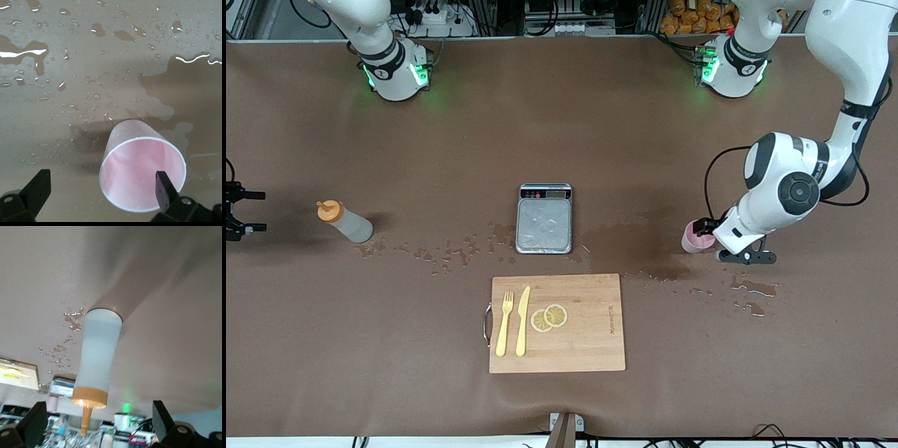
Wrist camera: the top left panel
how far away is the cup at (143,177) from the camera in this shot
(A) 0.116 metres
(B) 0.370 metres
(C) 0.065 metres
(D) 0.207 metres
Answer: D
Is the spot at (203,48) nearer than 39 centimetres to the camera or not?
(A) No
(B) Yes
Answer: B
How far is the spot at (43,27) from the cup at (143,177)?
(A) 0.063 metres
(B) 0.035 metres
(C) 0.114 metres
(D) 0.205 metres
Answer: D
